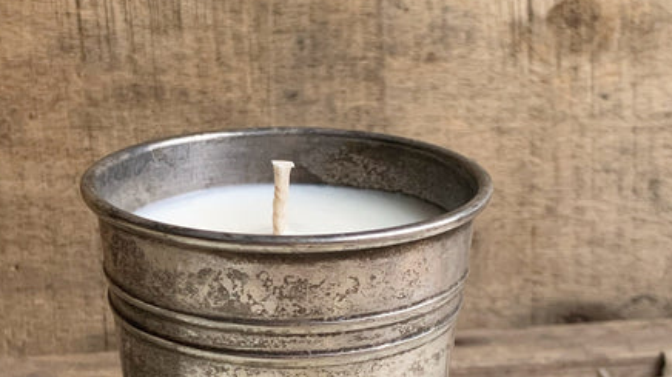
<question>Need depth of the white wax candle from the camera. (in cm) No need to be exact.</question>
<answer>about 44 cm</answer>
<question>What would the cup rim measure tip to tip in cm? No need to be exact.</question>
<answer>about 8 cm</answer>
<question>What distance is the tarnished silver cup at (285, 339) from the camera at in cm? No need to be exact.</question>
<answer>about 40 cm</answer>
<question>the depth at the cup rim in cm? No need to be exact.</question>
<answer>about 38 cm</answer>
